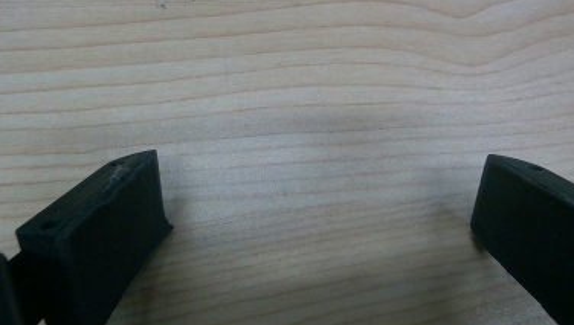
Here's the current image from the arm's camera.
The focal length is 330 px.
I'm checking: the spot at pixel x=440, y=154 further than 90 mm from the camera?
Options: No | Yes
Yes
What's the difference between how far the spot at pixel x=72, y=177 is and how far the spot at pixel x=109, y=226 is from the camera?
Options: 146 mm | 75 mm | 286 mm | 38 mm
38 mm
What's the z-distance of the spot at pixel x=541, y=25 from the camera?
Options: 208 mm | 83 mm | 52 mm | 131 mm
131 mm
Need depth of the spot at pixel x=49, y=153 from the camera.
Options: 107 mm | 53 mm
107 mm
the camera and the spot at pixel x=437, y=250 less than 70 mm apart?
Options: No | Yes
No
